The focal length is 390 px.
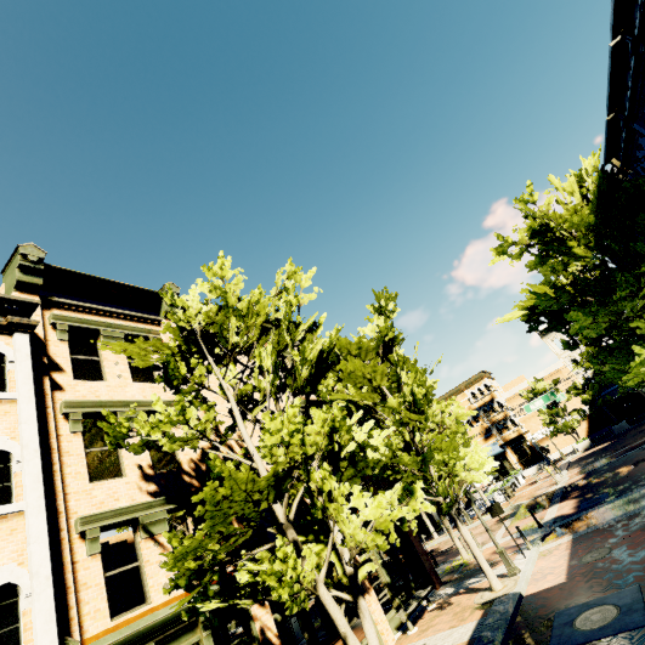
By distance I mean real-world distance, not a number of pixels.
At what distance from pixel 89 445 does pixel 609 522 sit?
1792 cm

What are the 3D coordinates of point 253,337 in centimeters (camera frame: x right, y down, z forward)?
(-198, 41, 1088)

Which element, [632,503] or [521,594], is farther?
[632,503]

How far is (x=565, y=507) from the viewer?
69.8 feet

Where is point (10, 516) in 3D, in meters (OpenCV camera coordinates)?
(-6.05, 3.75, 7.28)

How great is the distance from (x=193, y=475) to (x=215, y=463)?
3353mm

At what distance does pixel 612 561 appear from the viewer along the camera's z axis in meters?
11.6

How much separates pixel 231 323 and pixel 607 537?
47.0ft

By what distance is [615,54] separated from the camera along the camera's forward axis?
41.4ft

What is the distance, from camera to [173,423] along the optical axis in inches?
296

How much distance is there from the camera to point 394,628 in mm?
14361

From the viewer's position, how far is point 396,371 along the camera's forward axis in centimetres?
1649

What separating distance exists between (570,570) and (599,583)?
82.4 inches

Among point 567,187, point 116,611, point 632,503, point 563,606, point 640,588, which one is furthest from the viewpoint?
point 632,503

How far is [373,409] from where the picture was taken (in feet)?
51.4

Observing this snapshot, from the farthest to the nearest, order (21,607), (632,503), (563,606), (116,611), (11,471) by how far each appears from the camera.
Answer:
(632,503) → (116,611) → (563,606) → (11,471) → (21,607)

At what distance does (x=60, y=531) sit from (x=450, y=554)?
23464 millimetres

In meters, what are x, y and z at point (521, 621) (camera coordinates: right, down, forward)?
(5.24, 7.91, 10.80)

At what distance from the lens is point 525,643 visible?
9579mm

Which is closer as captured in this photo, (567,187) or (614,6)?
(614,6)

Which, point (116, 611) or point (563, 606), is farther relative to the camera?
point (116, 611)

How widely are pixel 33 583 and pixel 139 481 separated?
367 centimetres

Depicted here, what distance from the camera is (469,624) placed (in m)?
11.9
